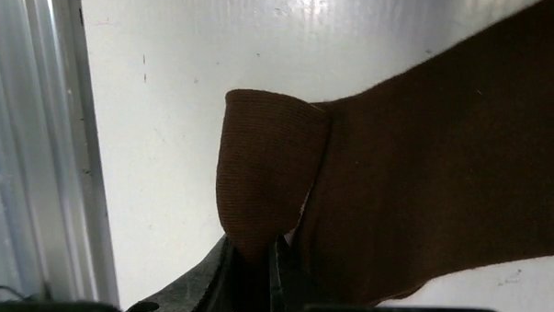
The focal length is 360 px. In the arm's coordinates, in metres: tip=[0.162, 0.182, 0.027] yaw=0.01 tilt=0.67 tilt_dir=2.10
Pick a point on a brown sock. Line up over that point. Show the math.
Brown sock: pixel (426, 167)
Where the gripper would land: (268, 227)
Offset right in the picture ~ 0.062 m
Offset up in the picture ~ 0.032 m
Picture right, in the arm's axes = (cos(yaw), sin(yaw)) = (cos(0.01), sin(0.01)) = (1.000, 0.010)
Picture up, in the arm's axes = (-sin(yaw), cos(yaw)) = (-0.010, 1.000)
Move = offset right * picture right + offset up * picture up = 0.062 * (1.000, 0.010) + 0.032 * (-0.010, 1.000) = (0.062, 0.033) m
Target = tip + move = (0.162, 0.182) + (0.062, 0.033) = (0.224, 0.215) m
Length of the move = sqrt(0.062**2 + 0.033**2) = 0.070 m
Lined up to begin with (within 0.02 m)? 0.070 >= 0.02, so no
